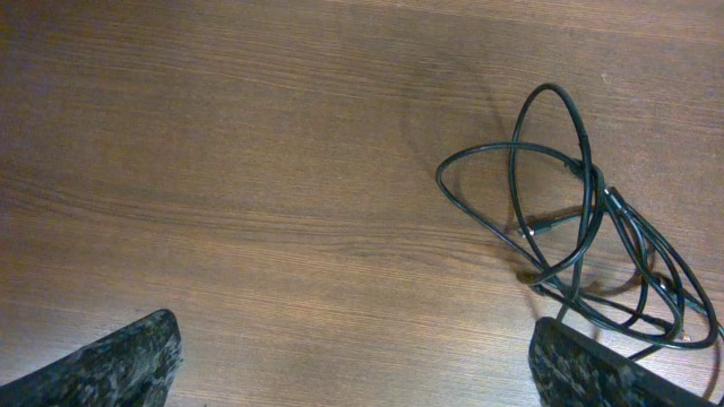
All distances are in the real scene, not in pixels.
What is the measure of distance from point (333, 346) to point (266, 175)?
0.196 metres

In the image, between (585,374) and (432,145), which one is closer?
(585,374)

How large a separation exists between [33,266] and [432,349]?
1.456 feet

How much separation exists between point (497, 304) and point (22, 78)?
0.581 metres

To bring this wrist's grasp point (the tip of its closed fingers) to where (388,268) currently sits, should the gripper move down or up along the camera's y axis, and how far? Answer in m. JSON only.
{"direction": "down", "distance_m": 0.035}

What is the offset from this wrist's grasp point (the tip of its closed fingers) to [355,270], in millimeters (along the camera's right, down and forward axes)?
(-7, 37, 297)

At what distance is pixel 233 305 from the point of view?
1.289 ft

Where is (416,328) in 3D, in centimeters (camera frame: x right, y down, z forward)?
(5.7, 13.1, 38.8)

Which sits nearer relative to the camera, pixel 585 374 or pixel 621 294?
pixel 585 374

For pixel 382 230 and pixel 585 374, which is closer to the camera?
pixel 585 374

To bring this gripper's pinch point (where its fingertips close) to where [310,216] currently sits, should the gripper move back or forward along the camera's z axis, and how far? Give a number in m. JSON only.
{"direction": "forward", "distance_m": 0.300}

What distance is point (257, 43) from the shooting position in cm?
40.6

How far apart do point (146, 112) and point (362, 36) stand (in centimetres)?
25.4

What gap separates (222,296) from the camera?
15.49 inches

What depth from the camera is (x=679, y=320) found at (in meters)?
0.375

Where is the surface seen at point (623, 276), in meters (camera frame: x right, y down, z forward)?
(0.276, 0.077, 0.386)

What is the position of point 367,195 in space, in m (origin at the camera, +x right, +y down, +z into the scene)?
(0.004, -0.010, 0.395)

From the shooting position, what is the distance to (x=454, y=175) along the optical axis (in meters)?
0.394

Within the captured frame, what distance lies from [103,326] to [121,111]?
9.31 inches

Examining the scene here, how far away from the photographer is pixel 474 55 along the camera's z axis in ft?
1.311

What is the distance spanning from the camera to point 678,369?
38.1 cm

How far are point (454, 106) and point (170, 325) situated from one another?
367 millimetres

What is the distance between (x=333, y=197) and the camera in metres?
0.396

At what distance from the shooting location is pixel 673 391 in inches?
2.36

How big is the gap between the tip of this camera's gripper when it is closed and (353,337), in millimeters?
313
